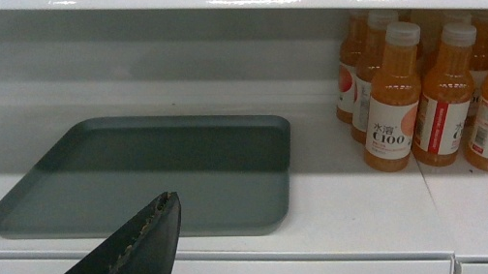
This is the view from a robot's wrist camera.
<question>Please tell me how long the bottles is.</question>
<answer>I'd guess 197 millimeters.</answer>
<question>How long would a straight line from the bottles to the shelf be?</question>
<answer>approx 179 millimeters</answer>
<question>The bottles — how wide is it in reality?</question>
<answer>Best guess: 65 millimeters.</answer>
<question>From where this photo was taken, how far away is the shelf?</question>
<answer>466 millimeters.</answer>
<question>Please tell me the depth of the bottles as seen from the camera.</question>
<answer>Approximately 492 millimeters.</answer>
